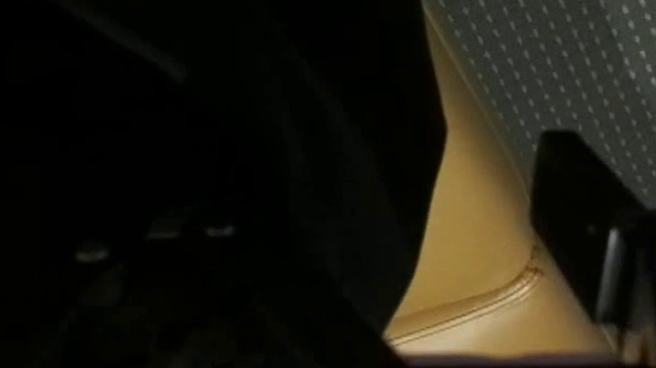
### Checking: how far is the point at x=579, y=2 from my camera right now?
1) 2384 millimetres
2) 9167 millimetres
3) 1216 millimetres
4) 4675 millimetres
3

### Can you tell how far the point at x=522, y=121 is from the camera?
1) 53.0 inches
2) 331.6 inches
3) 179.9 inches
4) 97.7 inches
1

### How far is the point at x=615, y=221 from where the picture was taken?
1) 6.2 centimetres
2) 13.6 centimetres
2

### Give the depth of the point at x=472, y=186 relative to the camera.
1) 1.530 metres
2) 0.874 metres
2

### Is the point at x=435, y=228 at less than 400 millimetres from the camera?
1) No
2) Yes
1

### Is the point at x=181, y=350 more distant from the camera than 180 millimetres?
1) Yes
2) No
2

